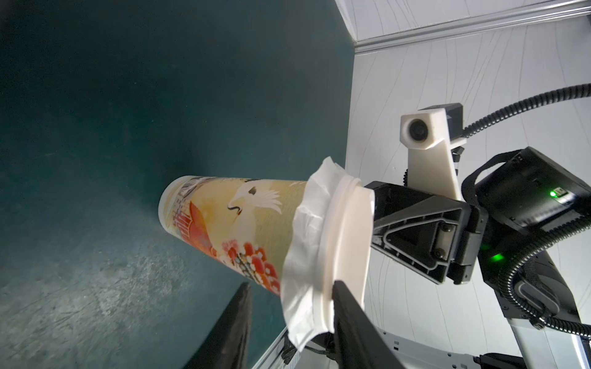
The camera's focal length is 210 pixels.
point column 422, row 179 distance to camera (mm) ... 194
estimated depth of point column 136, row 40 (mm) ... 163
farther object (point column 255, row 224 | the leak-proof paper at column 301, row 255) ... point column 255, row 224
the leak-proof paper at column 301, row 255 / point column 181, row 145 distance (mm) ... 170
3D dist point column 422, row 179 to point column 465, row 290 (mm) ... 614
